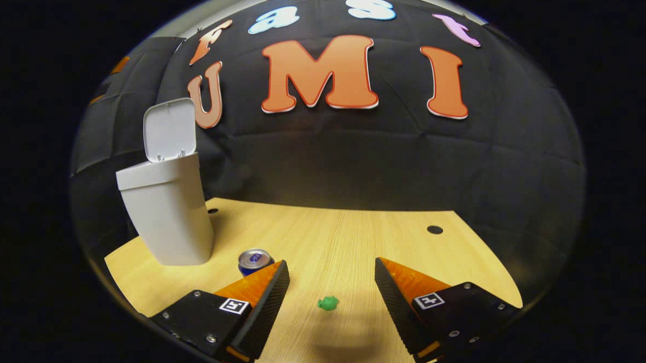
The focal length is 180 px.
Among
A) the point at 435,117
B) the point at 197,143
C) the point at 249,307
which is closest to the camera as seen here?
the point at 249,307

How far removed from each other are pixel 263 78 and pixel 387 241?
0.662 metres

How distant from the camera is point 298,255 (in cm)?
36.1

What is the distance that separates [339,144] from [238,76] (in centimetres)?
46.0

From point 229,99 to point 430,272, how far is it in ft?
2.695

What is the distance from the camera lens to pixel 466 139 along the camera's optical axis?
0.382m

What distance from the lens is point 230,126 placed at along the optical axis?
0.541m

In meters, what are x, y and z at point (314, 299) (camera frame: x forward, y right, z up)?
(0.234, -0.015, -0.231)

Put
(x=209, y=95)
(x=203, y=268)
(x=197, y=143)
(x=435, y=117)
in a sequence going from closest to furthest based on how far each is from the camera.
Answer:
(x=203, y=268) → (x=435, y=117) → (x=209, y=95) → (x=197, y=143)

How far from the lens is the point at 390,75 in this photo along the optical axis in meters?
0.371

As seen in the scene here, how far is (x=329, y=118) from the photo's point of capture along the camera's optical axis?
18.35 inches

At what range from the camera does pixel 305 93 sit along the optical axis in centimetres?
44.7

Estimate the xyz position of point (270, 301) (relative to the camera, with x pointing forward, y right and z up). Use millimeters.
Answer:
(84, -34, -88)

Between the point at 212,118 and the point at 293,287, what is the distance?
0.683 meters

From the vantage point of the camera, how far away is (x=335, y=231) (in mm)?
460

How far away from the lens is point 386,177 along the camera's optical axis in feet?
1.655

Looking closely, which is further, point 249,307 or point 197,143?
point 197,143

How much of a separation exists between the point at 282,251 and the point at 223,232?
20.8 centimetres

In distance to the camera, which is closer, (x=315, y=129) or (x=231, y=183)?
(x=315, y=129)

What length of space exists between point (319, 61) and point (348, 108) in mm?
195

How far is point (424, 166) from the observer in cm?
45.9

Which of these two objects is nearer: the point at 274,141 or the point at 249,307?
the point at 249,307

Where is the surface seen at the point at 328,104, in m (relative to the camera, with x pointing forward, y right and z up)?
(0.447, 0.014, 0.249)
